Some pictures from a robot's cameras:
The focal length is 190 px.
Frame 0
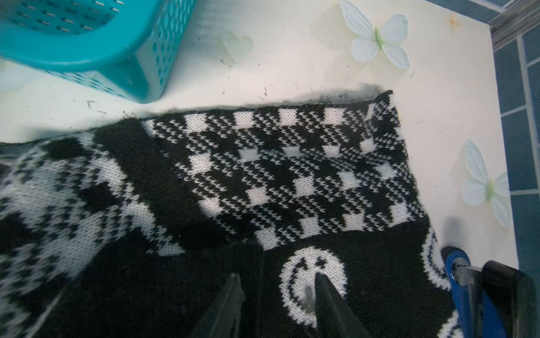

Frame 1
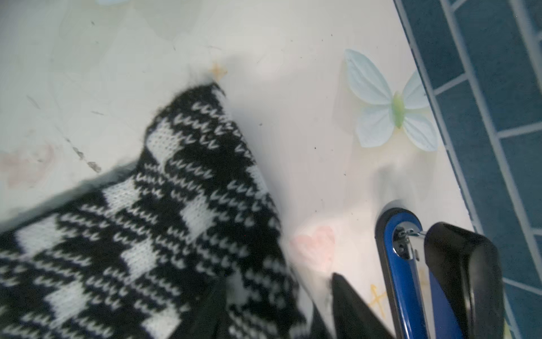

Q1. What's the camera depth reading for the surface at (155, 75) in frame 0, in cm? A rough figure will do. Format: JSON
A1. {"answer_cm": 15}

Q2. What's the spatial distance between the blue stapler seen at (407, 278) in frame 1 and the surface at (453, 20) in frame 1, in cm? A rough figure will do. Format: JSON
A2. {"answer_cm": 24}

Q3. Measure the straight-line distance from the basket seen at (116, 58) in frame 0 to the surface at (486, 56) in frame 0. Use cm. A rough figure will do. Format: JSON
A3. {"answer_cm": 49}

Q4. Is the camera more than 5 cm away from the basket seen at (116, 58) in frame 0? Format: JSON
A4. {"answer": true}

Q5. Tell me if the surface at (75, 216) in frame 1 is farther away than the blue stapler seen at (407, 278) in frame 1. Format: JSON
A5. {"answer": false}

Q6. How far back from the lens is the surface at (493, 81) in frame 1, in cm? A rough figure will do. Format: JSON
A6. {"answer_cm": 18}

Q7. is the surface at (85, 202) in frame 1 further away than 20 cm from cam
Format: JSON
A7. {"answer": false}

